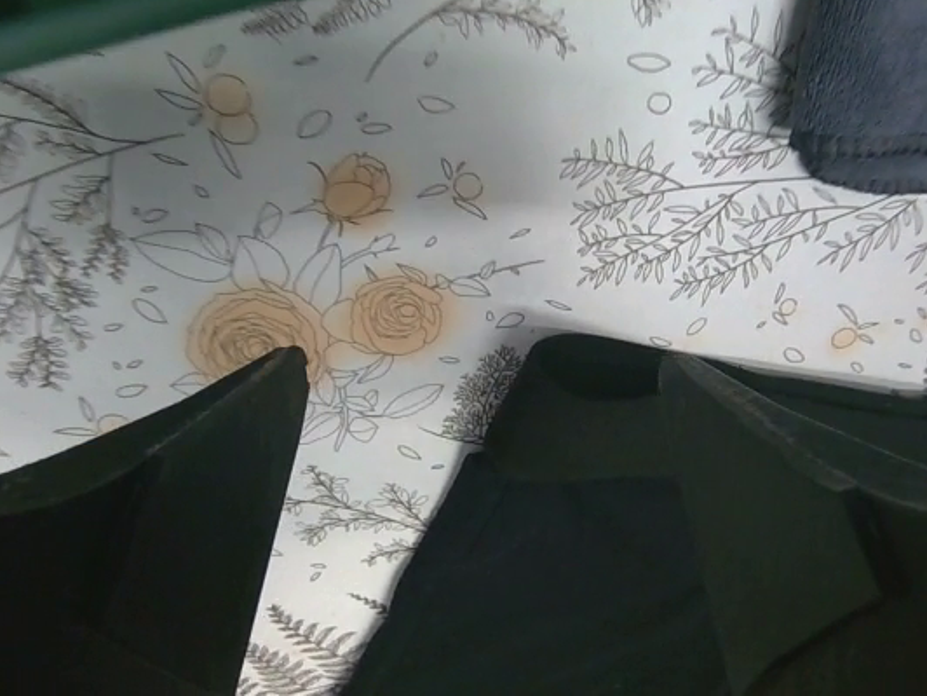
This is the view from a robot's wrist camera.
The black fabric at [549, 583] is located 134 mm from the end effector's fingertips.
